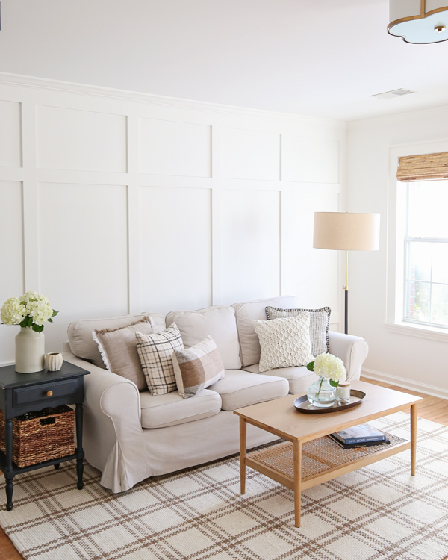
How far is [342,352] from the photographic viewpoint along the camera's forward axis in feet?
14.0

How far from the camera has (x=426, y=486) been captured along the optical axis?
127 inches

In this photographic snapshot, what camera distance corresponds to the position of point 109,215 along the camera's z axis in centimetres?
424

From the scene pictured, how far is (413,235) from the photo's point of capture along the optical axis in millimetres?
5320

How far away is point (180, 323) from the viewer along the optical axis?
4062 millimetres

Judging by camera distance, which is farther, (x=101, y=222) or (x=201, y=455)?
(x=101, y=222)

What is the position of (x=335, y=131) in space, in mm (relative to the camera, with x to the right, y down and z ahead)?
(1139, -1521, 5594)

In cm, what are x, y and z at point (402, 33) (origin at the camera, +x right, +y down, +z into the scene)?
(81, -112, 249)

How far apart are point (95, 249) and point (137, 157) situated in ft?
2.64

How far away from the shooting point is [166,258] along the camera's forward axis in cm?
454

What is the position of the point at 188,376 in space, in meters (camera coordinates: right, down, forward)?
(-0.22, 0.60, 3.42)

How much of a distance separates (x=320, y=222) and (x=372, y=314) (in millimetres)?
1527

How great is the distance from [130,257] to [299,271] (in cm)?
186

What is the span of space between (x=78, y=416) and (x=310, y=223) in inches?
125

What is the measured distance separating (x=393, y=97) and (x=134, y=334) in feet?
9.35

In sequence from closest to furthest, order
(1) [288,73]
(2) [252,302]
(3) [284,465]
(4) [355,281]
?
(3) [284,465], (1) [288,73], (2) [252,302], (4) [355,281]

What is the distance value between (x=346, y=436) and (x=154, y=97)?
2.90m

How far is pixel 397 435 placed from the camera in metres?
3.98

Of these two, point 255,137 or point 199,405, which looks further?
point 255,137

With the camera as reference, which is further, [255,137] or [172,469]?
[255,137]

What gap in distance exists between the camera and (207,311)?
4285 millimetres

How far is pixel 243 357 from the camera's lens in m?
4.32

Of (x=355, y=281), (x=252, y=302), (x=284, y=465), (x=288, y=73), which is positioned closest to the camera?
(x=284, y=465)
